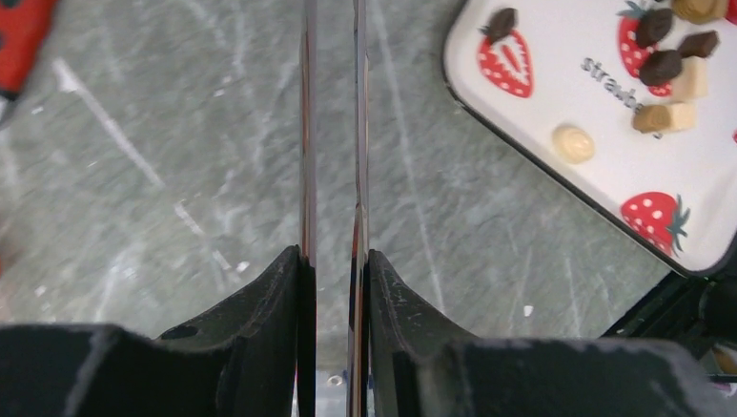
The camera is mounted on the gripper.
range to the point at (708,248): 0.404 m
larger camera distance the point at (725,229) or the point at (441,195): The point at (725,229)
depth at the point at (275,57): 0.285 m
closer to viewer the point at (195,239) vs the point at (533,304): The point at (195,239)
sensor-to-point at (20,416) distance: 0.029 m
